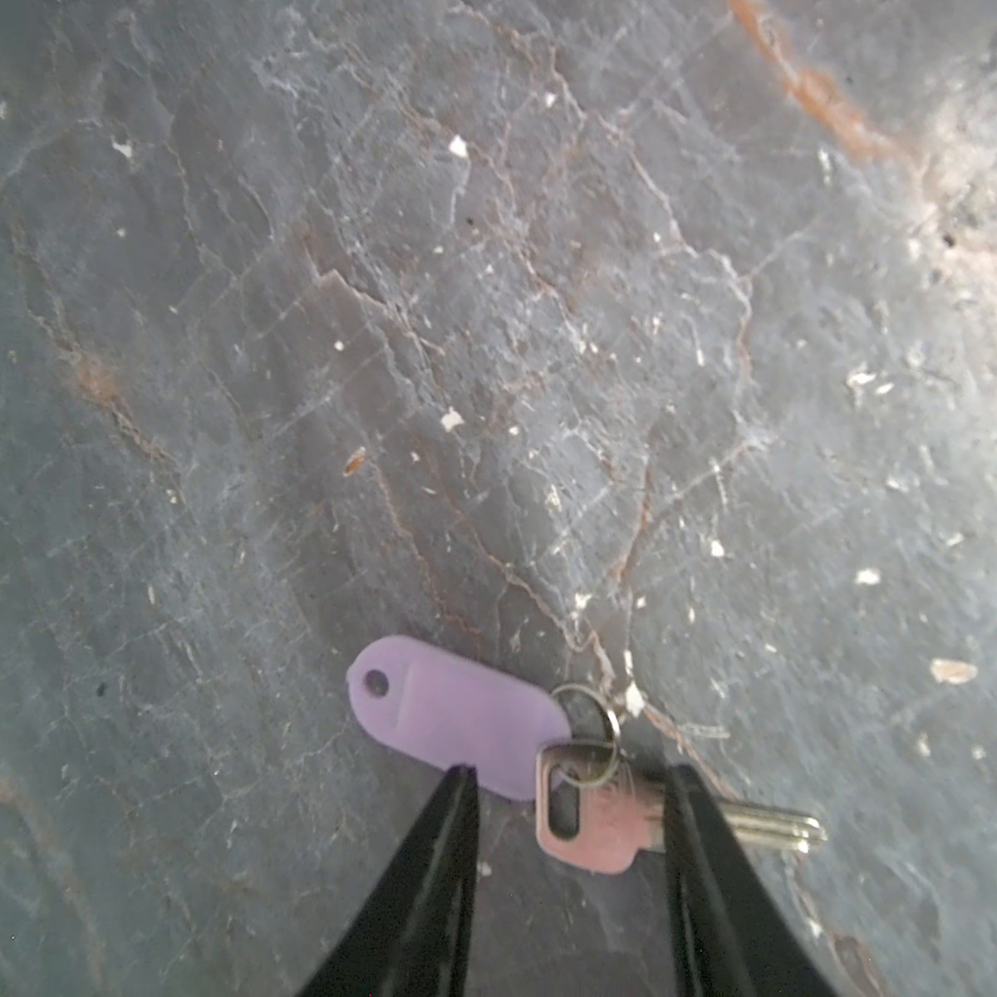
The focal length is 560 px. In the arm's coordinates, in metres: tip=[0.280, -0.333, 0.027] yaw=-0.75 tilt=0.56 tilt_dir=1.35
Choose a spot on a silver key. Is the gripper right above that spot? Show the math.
Silver key: pixel (621, 807)
Spot straight below the gripper: (589, 757)
Offset right in the picture ≈ 0.007 m
Offset up in the picture ≈ -0.009 m
Picture right, in the arm's axes = (cos(yaw), sin(yaw)) = (cos(-0.75), sin(-0.75)) = (0.732, -0.682)
Picture up, in the arm's axes = (-sin(yaw), cos(yaw)) = (0.682, 0.732)
Move = offset right × picture right + offset up × picture up = 0.007 × (0.732, -0.682) + (-0.009) × (0.682, 0.732) = (-0.001, -0.011) m
Goal = tip + move = (0.280, -0.333) + (-0.001, -0.011) = (0.279, -0.344) m
Length of the move = √((-0.001)² + (-0.011)²) = 0.011 m
Lined up (within 0.02 m)? 0.011 < 0.02, so yes
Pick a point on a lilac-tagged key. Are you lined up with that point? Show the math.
Lilac-tagged key: pixel (439, 708)
Spot straight below the gripper: (589, 757)
Offset right in the picture ≈ -0.033 m
Offset up in the picture ≈ 0.006 m
Picture right, in the arm's axes = (cos(yaw), sin(yaw)) = (cos(-0.75), sin(-0.75)) = (0.732, -0.682)
Picture up, in the arm's axes = (-sin(yaw), cos(yaw)) = (0.682, 0.732)
Move = offset right × picture right + offset up × picture up = -0.033 × (0.732, -0.682) + 0.006 × (0.682, 0.732) = (-0.020, 0.027) m
Goal = tip + move = (0.280, -0.333) + (-0.020, 0.027) = (0.260, -0.306) m
Length of the move = √((-0.020)² + 0.027²) = 0.034 m
Lined up (within 0.02 m)? 0.034 ≥ 0.02, so no
